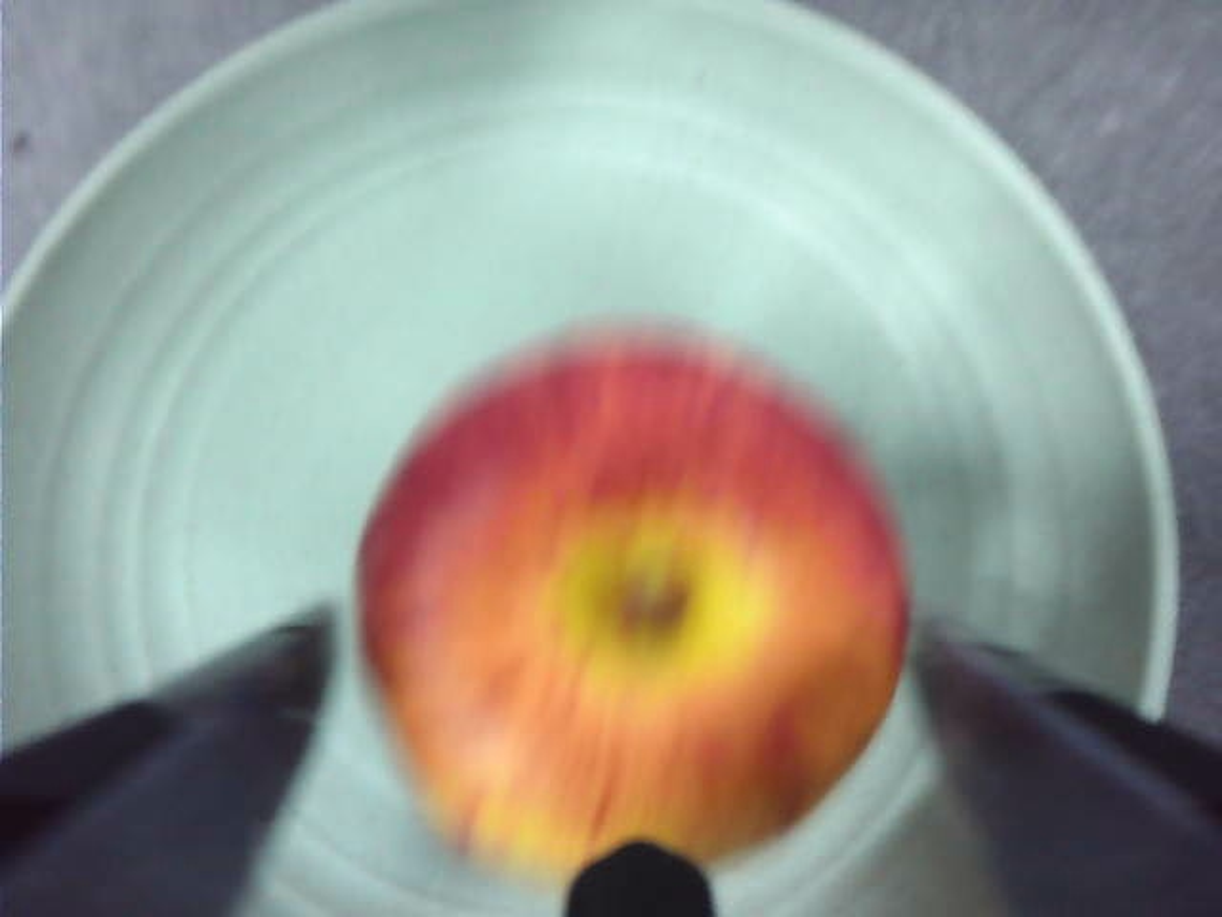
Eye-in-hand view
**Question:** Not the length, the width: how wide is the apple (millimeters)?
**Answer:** 62

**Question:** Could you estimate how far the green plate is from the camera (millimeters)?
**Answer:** 186

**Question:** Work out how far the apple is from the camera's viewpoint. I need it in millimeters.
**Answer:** 95

